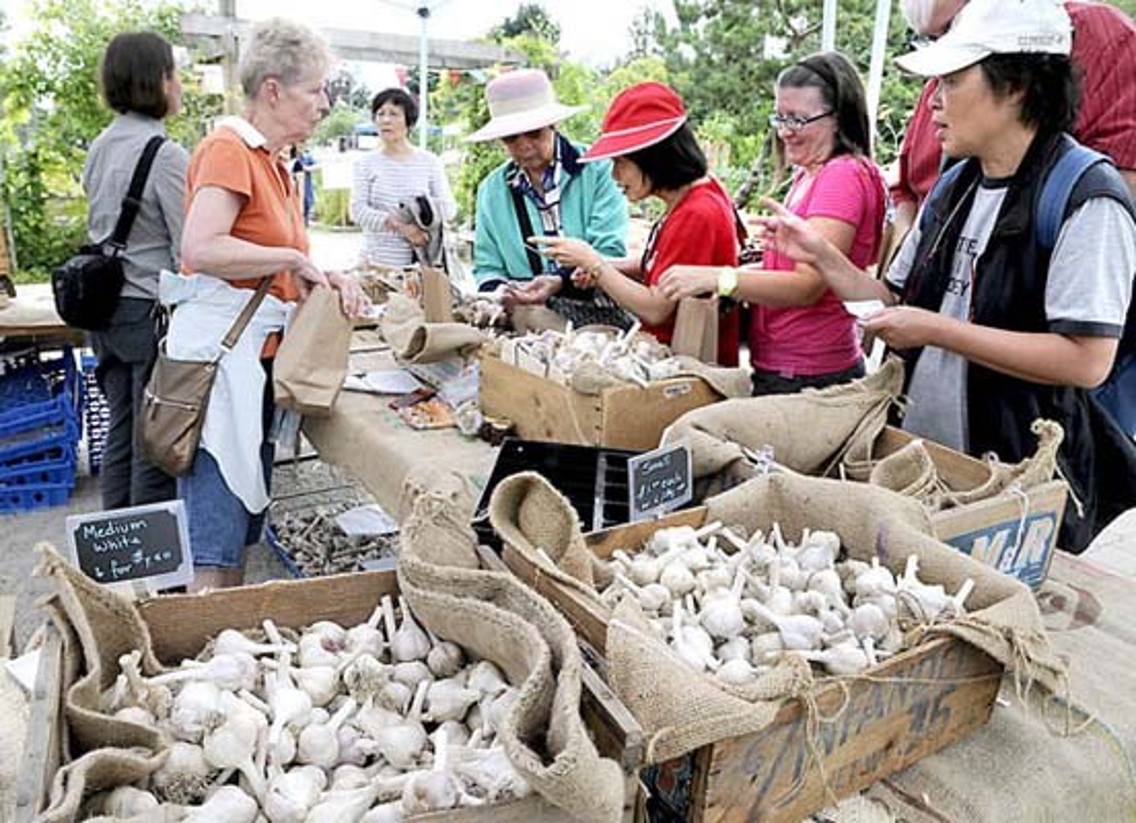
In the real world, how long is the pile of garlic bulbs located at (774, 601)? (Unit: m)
0.40 metres
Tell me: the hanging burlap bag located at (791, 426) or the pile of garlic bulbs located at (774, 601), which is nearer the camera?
The pile of garlic bulbs
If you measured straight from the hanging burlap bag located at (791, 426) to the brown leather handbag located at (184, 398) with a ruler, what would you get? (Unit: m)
0.99 metres
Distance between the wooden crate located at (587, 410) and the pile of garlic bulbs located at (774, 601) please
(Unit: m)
0.60 metres
